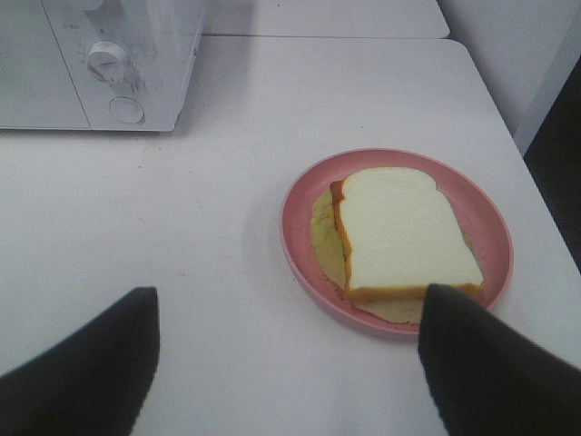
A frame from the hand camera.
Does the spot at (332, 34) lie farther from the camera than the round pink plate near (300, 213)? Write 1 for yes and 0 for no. 1
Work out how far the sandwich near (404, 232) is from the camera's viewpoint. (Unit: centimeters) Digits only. 38.9
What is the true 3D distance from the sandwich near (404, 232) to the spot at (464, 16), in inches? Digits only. 19.7
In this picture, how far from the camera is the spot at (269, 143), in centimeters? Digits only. 53.7
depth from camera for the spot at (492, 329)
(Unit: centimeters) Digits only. 9.3
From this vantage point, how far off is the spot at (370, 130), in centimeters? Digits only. 55.9
